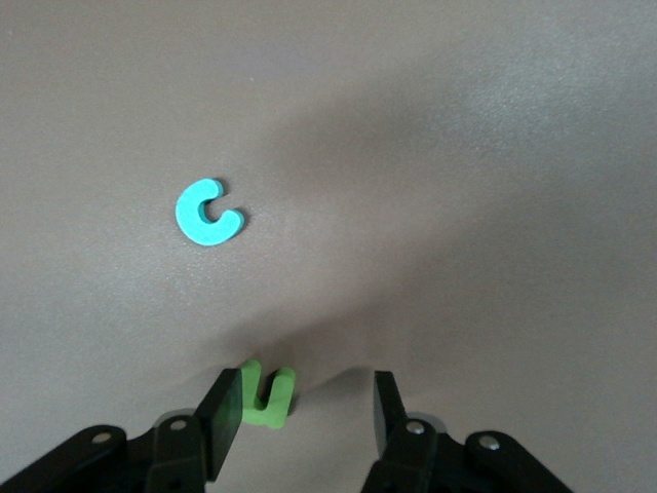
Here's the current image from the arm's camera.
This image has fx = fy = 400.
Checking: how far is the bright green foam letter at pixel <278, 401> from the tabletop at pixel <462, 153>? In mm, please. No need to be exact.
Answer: 123
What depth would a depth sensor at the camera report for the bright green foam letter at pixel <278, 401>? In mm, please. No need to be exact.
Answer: 161
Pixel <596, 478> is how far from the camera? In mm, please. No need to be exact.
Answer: 173
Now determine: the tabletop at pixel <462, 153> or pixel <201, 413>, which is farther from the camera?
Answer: tabletop at pixel <462, 153>
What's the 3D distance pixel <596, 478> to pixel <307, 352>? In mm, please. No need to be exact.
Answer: 138
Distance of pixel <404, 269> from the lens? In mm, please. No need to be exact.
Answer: 161
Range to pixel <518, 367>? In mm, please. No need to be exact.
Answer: 166
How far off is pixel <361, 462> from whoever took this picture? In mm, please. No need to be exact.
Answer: 172
